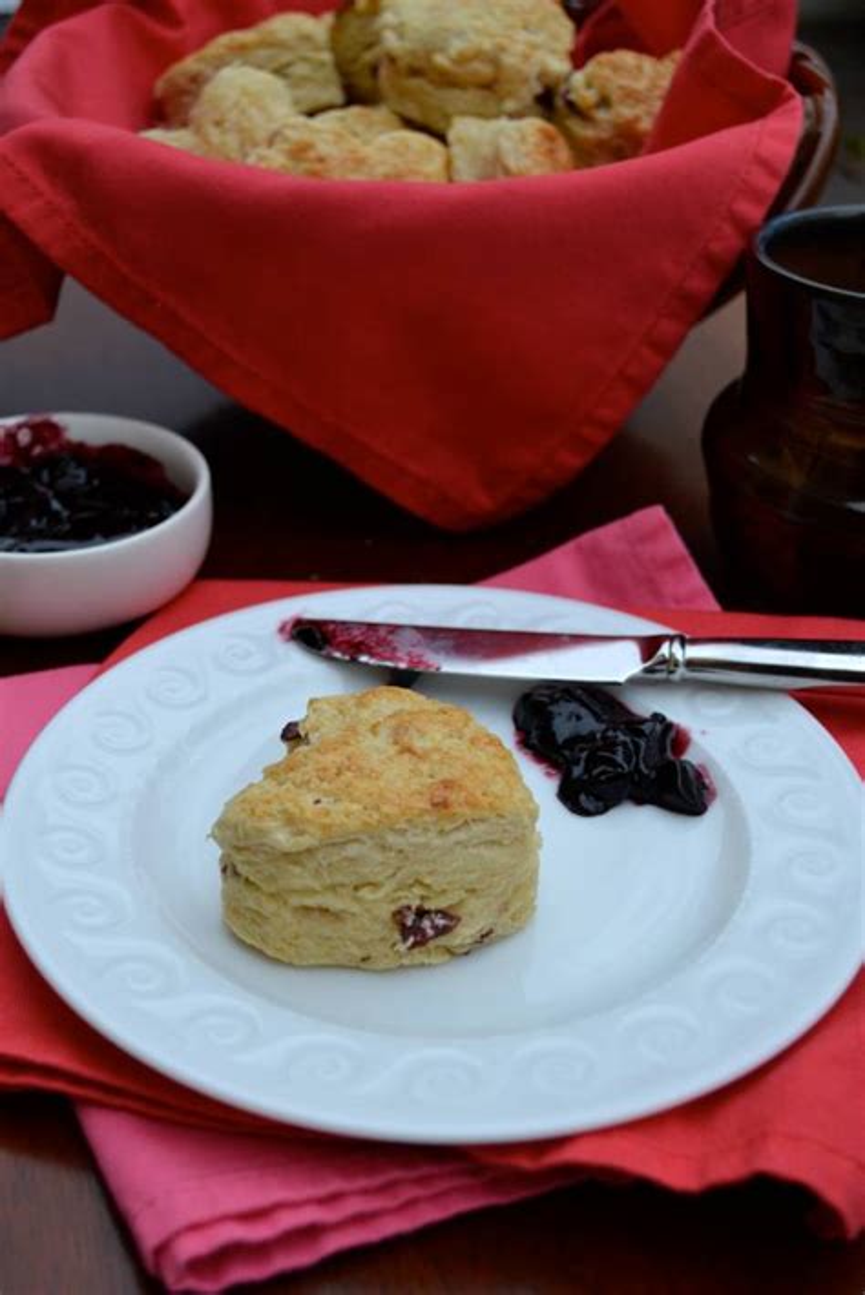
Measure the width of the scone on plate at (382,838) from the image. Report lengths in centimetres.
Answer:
7.2 cm
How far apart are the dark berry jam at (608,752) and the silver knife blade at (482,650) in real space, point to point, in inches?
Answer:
2.2 in
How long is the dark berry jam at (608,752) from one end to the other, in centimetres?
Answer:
5.5 cm
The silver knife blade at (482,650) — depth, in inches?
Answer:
22.6 in
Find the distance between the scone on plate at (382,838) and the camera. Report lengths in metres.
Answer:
0.476 m
